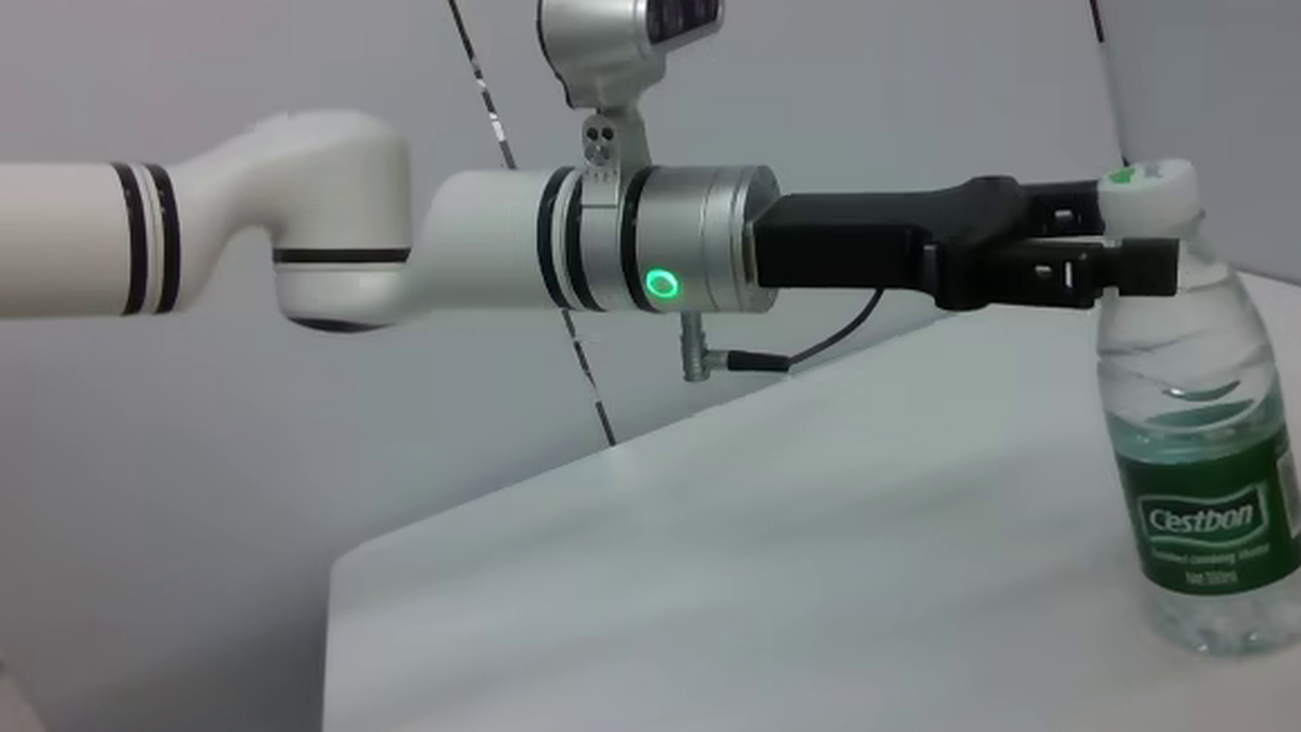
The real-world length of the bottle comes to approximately 184 millimetres.
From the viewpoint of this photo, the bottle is 464 millimetres away.
